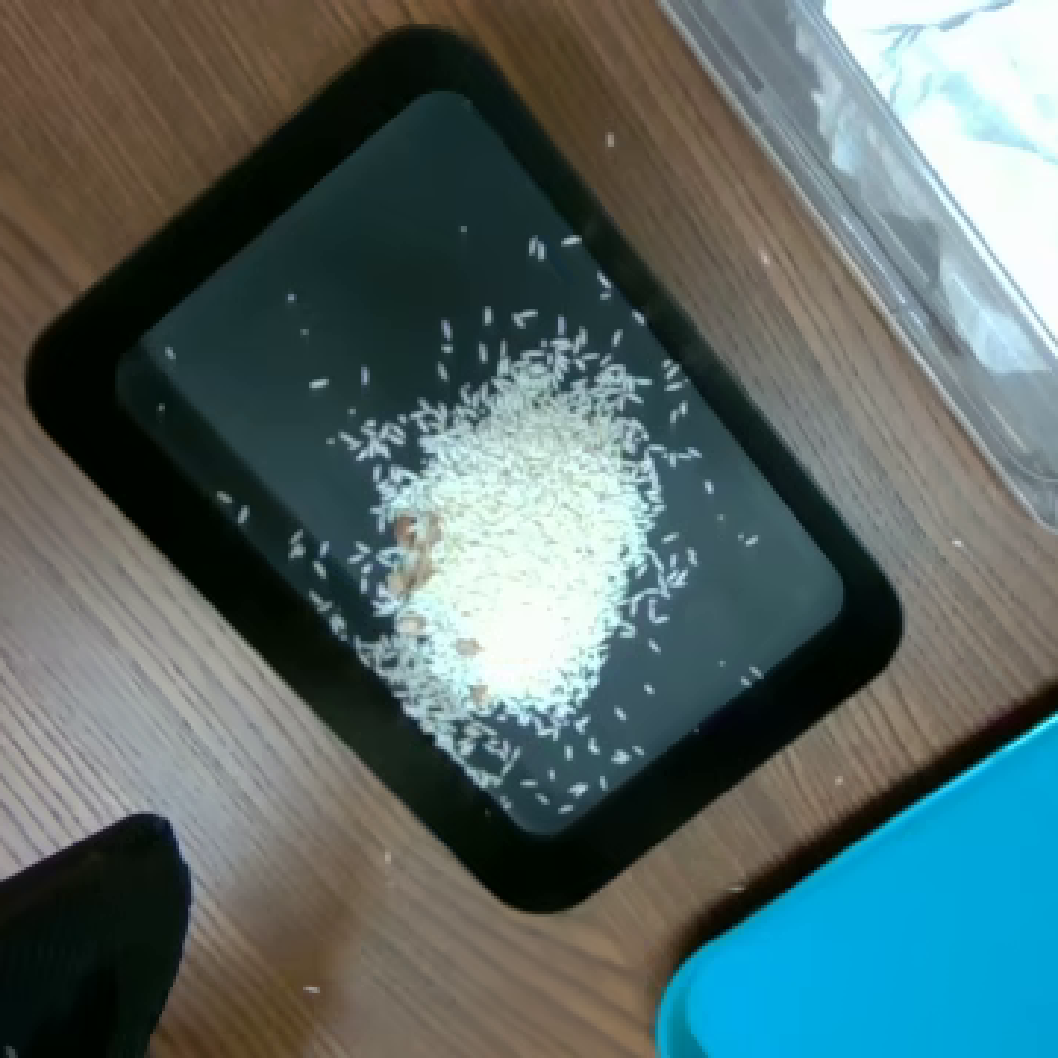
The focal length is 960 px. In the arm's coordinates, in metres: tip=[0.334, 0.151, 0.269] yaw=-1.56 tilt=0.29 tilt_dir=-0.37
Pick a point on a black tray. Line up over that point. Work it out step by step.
Black tray: pixel (307, 280)
Going straight down, the gripper lands at: (569, 484)
Gap right in the image ≈ -0.094 m
Gap up in the image ≈ 0.074 m
Image right, in the arm's axes = (cos(yaw), sin(yaw)) = (cos(-1.56), sin(-1.56)) = (0.011, -1.000)
Image up, in the arm's axes = (-sin(yaw), cos(yaw)) = (1.000, 0.011)
Move = gap right × image right + gap up × image up = -0.094 × (0.011, -1.000) + 0.074 × (1.000, 0.011) = (0.073, 0.095) m
Goal = tip + move = (0.334, 0.151) + (0.073, 0.095) = (0.407, 0.246) m
Length of the move = √(0.073² + 0.095²) = 0.120 m
Lined up before moving (within 0.02 m)? 0.120 ≥ 0.02, so no
